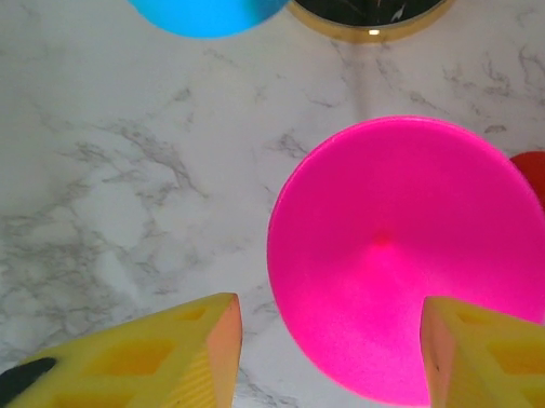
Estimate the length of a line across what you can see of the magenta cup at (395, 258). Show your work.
Real size ≈ 8.2 cm
Edges: (291, 333), (517, 172)
Size in the image = √((517 − 291)² + (333 − 172)²) = 277 px
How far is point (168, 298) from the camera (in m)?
0.289
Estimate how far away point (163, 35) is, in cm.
32.4
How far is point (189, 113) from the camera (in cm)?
31.1
